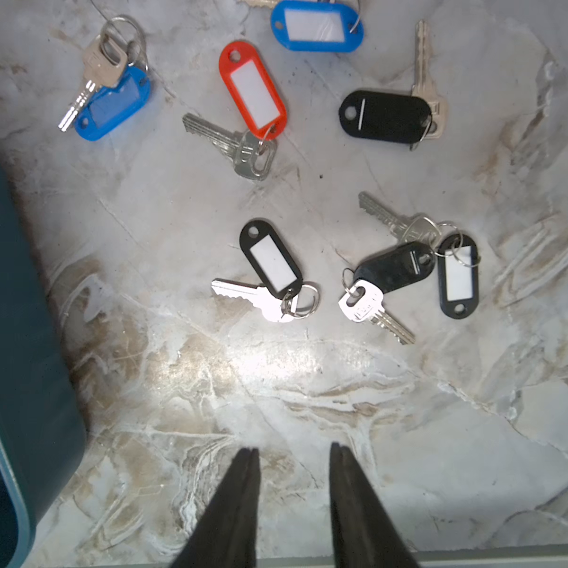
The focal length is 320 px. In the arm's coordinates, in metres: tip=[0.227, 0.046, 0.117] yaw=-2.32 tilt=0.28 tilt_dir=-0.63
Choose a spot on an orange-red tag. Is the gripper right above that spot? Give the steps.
Orange-red tag: at (243, 72)
Where the gripper would land: (303, 335)
Offset right in the image ≈ -0.033 m
Offset up in the image ≈ 0.137 m
Image right, in the arm's axes = (cos(yaw), sin(yaw)) = (cos(-2.32), sin(-2.32)) = (-0.681, -0.732)
Image up, in the arm's axes = (-sin(yaw), cos(yaw)) = (0.732, -0.681)
Move = offset right × image right + offset up × image up = -0.033 × (-0.681, -0.732) + 0.137 × (0.732, -0.681) = (0.123, -0.069) m
New position = tip + move = (0.227, 0.046) + (0.123, -0.069) = (0.350, -0.023) m
Length of the move = √(0.123² + (-0.069)²) = 0.141 m
Lined up (within 0.02 m)? 0.141 ≥ 0.02, so no
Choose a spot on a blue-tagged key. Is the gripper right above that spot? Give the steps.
Blue-tagged key: at (313, 26)
Where the gripper would land: (303, 335)
Offset right in the image ≈ 0.002 m
Offset up in the image ≈ 0.152 m
Image right, in the arm's axes = (cos(yaw), sin(yaw)) = (cos(-2.32), sin(-2.32)) = (-0.681, -0.732)
Image up, in the arm's axes = (-sin(yaw), cos(yaw)) = (0.732, -0.681)
Move = offset right × image right + offset up × image up = 0.002 × (-0.681, -0.732) + 0.152 × (0.732, -0.681) = (0.110, -0.105) m
New position = tip + move = (0.227, 0.046) + (0.110, -0.105) = (0.337, -0.059) m
Length of the move = √(0.110² + (-0.105)²) = 0.152 m
Lined up (within 0.02 m)? 0.152 ≥ 0.02, so no
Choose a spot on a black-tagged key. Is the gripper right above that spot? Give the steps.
Black-tagged key: at (388, 117)
Where the gripper would land: (303, 335)
Offset right in the image ≈ 0.043 m
Offset up in the image ≈ 0.117 m
Image right, in the arm's axes = (cos(yaw), sin(yaw)) = (cos(-2.32), sin(-2.32)) = (-0.681, -0.732)
Image up, in the arm's axes = (-sin(yaw), cos(yaw)) = (0.732, -0.681)
Move = offset right × image right + offset up × image up = 0.043 × (-0.681, -0.732) + 0.117 × (0.732, -0.681) = (0.056, -0.111) m
New position = tip + move = (0.227, 0.046) + (0.056, -0.111) = (0.283, -0.065) m
Length of the move = √(0.056² + (-0.111)²) = 0.124 m
Lined up (within 0.02 m)? 0.124 ≥ 0.02, so no
